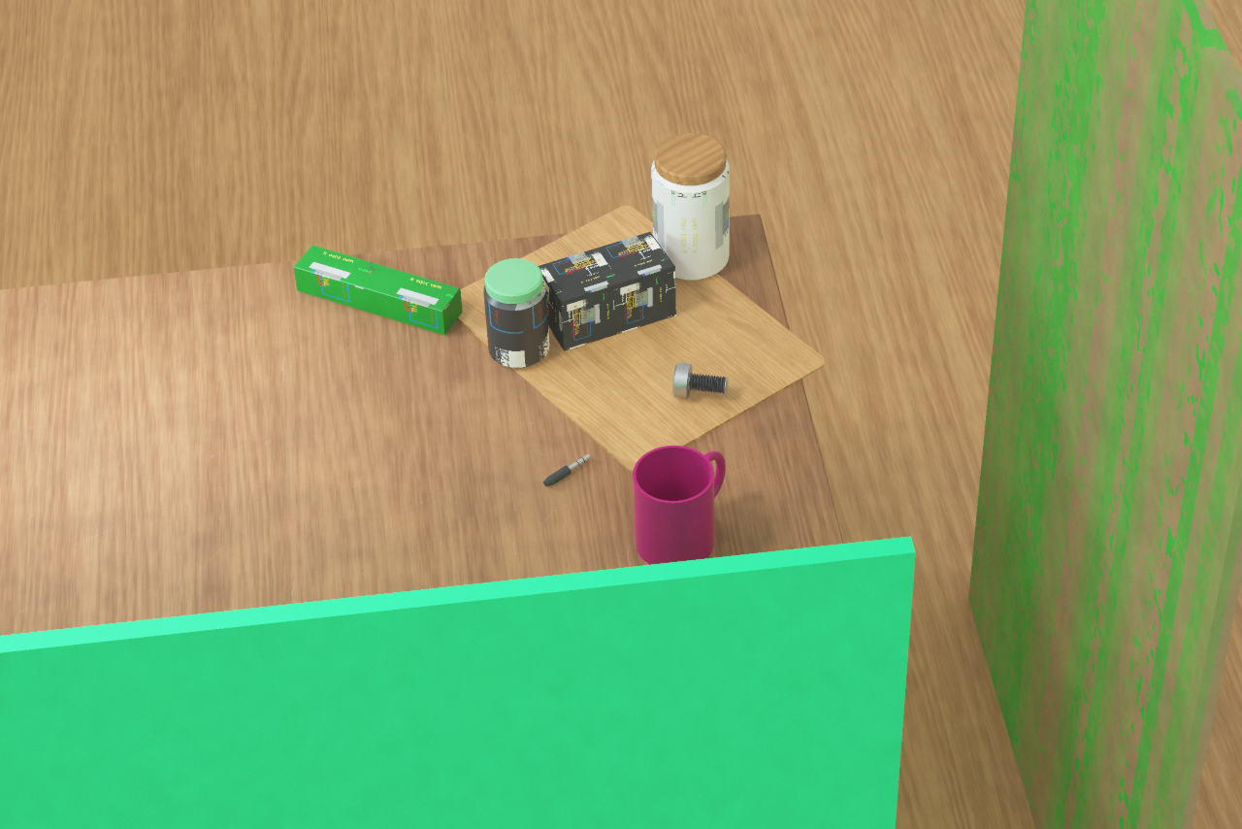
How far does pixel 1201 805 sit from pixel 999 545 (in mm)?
418

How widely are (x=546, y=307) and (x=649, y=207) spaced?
1407 mm

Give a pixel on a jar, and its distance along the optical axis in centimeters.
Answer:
(516,313), 278.5 centimeters

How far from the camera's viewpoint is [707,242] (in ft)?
9.531

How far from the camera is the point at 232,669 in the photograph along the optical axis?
7.532 ft

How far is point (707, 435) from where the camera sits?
276.8cm

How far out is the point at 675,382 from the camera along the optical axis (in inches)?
109.49

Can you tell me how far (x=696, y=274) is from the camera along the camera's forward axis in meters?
2.933

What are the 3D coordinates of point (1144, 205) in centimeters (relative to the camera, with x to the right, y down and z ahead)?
(50.5, -20.2, 249.8)

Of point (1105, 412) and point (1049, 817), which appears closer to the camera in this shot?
point (1105, 412)

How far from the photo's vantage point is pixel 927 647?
350.9 cm

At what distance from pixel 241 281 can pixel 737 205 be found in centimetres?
139.3

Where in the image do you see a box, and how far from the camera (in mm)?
(378, 289), 2894 mm

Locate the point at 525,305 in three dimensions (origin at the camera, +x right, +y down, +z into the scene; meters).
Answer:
(-0.103, -0.117, 2.784)

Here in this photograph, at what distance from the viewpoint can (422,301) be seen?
2878mm

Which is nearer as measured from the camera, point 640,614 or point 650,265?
point 640,614

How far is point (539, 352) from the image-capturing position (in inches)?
111.78

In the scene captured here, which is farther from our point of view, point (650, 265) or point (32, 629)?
point (650, 265)

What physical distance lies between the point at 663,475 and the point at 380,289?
449 millimetres
